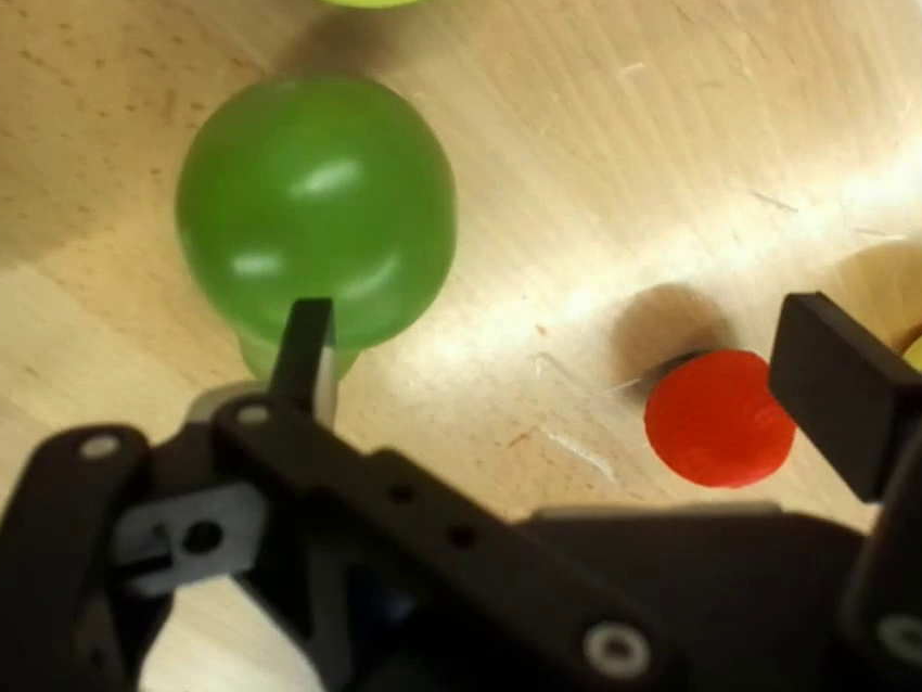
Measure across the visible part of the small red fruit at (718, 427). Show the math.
Actual span ≈ 4.1 cm
Opposite edges: (687, 361), (747, 486)
Apparent span = √((747 - 687)² + (486 - 361)²) = 139 px
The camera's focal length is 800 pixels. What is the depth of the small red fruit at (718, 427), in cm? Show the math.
Distance = focal length × actual span / apparent span = 800 × 4.1 / 139 = 23.6 cm
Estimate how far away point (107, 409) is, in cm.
24.9
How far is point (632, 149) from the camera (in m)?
0.227
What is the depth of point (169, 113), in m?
0.203
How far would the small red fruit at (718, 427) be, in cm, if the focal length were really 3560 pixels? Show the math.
Distance = focal length × actual span / apparent span = 3560 × 4.1 / 139 = 105.0 cm
